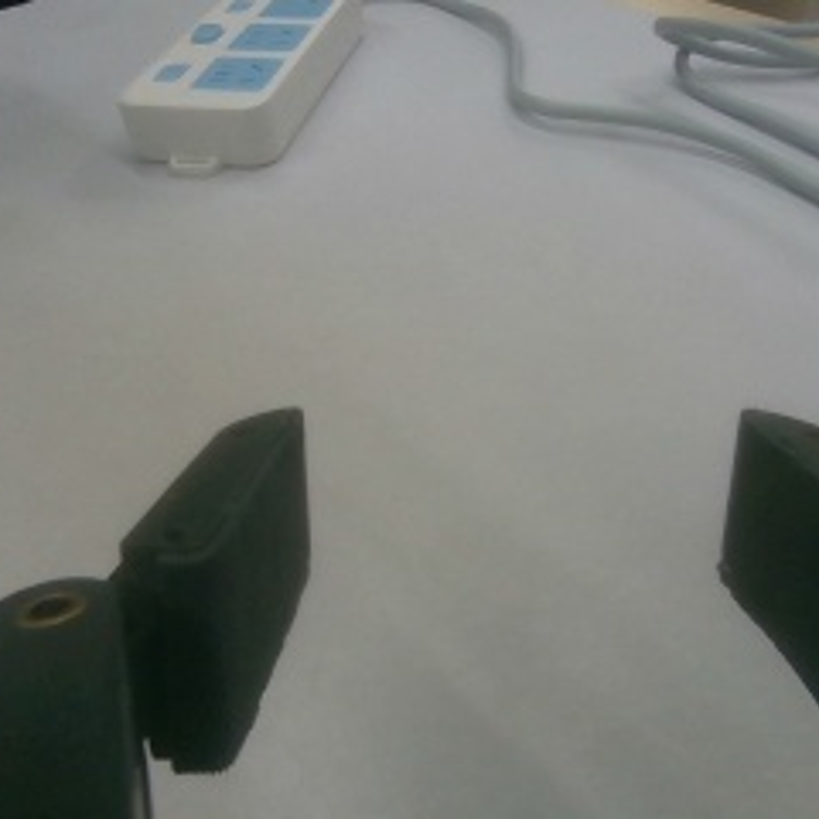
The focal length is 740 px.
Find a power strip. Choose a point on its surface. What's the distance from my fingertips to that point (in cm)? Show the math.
Where the fingertips would meet: at (511, 452), depth ~ 11.2 cm
Power strip: at (216, 107), depth ~ 31.4 cm
Ahead = object depth - fingertip depth = 31.4 - 11.2 = 20.2 cm
Right of the fingertips ~ -10.9 cm
Down from the fingertips ~ -13.5 cm
Total distance = sqrt(ahead**2 + right**2 + down**2) = sqrt(20.2**2 + (-10.9)**2 + (-13.5)**2) = 26.6 cm
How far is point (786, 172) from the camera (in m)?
0.32
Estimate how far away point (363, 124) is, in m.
0.35
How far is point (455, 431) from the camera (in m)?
0.23
